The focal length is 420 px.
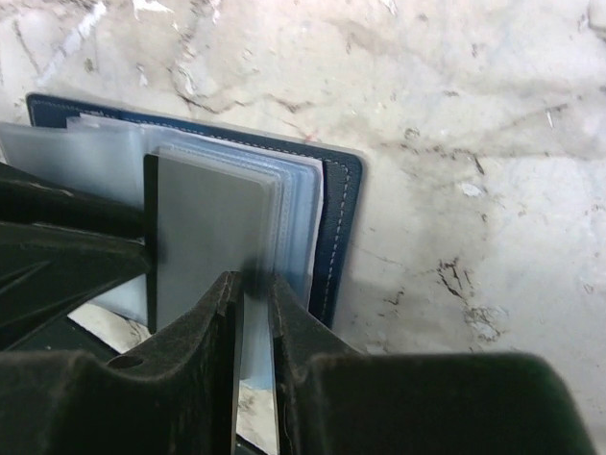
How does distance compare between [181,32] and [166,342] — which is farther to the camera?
[181,32]

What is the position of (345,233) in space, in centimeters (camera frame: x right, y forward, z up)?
(1.4, 14.3, -0.2)

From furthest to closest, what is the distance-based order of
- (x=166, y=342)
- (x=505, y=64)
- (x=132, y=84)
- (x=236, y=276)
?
(x=132, y=84), (x=236, y=276), (x=505, y=64), (x=166, y=342)

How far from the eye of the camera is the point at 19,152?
0.184 meters

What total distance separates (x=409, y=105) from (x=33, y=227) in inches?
5.18

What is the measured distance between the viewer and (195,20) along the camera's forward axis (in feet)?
0.470

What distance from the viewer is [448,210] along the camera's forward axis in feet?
0.420

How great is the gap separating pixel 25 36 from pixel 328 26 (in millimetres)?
148

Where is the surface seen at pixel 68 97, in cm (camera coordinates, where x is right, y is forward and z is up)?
(-10.6, 18.0, 5.9)

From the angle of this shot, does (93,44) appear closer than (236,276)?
No

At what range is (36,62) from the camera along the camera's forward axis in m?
0.182

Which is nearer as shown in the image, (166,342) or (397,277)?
(166,342)

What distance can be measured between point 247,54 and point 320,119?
0.111ft

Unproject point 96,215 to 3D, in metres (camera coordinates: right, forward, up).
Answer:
(-0.085, 0.165, 0.005)

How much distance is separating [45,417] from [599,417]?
0.151 meters

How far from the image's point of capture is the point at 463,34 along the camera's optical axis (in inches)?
4.44

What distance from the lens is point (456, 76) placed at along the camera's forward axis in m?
0.116

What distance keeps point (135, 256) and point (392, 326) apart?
0.099m

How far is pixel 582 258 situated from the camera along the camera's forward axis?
0.385 ft

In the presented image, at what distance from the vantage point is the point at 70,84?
0.177 meters

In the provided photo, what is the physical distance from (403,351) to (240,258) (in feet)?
0.225

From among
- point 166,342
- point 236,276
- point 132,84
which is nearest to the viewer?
point 166,342

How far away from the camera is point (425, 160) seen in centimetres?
12.6
